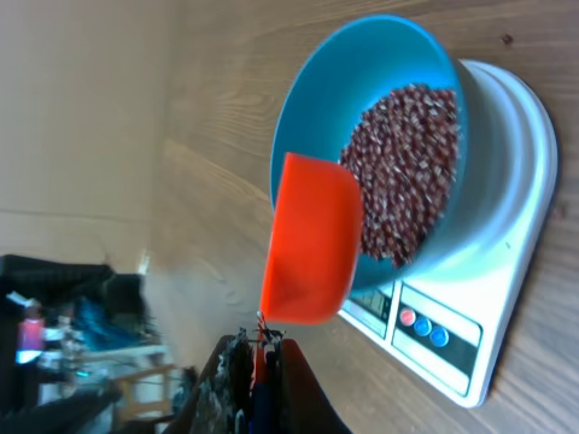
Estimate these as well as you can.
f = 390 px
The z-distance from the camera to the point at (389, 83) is 28.6 centimetres.
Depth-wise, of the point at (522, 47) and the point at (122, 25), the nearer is the point at (522, 47).
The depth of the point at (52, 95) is 80.0 centimetres.
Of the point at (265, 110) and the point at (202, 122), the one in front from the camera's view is the point at (265, 110).
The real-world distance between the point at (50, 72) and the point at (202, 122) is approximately 35.5 centimetres.
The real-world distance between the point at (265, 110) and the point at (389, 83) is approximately 27.4 centimetres.
